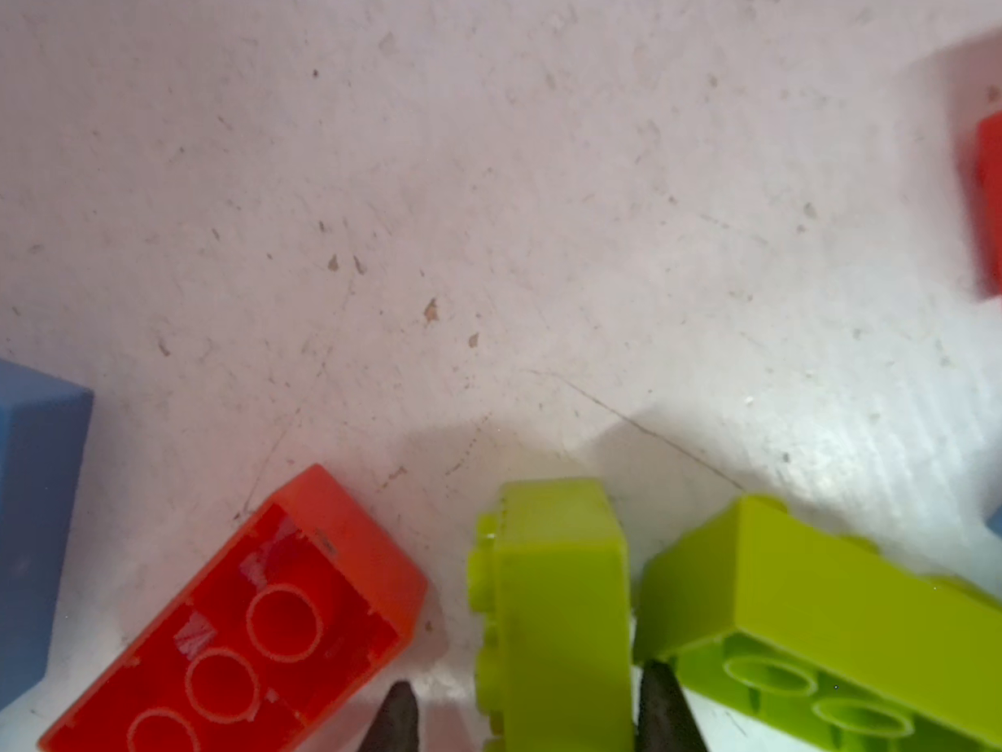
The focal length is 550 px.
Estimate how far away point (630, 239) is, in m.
0.100
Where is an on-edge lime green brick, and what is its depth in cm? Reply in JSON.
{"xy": [561, 588], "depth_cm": 7.6}
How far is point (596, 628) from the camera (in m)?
0.076
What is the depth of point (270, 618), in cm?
9.3
